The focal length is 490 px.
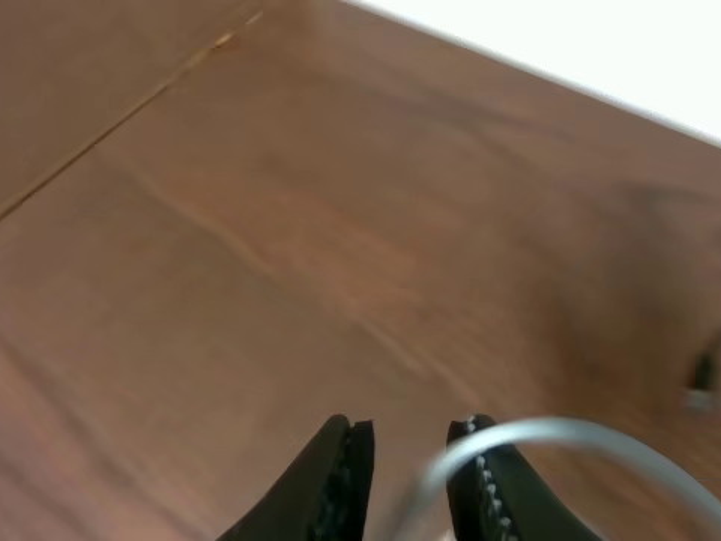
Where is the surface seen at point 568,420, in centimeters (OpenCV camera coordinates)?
(15.4, 11.1, 34.7)

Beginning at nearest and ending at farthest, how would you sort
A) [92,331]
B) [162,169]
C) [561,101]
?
[92,331]
[561,101]
[162,169]

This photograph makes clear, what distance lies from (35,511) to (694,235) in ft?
1.874

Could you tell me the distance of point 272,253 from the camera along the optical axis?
46.4 centimetres

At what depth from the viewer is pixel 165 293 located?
46.1 centimetres

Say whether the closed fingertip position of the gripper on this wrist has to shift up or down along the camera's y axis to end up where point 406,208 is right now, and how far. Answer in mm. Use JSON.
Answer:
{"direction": "up", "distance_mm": 93}

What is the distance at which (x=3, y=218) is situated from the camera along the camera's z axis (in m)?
0.537

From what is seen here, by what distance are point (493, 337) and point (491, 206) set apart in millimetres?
131

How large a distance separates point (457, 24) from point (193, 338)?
17.25 inches

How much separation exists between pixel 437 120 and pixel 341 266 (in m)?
0.196

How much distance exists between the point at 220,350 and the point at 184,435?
0.231 ft

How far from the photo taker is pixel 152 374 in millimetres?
423

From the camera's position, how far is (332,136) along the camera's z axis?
0.526 m

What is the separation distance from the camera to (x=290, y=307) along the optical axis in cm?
43.3

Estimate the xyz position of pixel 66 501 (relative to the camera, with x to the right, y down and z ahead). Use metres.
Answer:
(-0.217, 0.171, 0.383)

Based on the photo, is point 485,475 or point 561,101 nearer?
point 485,475

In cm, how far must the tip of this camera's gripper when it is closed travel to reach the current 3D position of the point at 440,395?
29.0

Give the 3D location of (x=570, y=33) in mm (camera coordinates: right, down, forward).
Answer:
(205, -232, 457)

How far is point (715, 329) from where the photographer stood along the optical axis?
0.357 meters

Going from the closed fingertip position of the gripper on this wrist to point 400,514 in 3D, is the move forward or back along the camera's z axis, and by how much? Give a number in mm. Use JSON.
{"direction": "forward", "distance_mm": 242}

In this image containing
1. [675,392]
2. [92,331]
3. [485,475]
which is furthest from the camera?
[92,331]

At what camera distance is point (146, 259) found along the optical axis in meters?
0.482

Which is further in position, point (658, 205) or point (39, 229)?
point (39, 229)

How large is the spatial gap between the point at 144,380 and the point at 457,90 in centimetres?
42.0

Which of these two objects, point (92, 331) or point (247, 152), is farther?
point (247, 152)

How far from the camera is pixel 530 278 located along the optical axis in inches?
16.01

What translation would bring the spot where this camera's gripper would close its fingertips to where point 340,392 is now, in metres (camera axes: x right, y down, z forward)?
(-0.024, 0.062, 0.293)
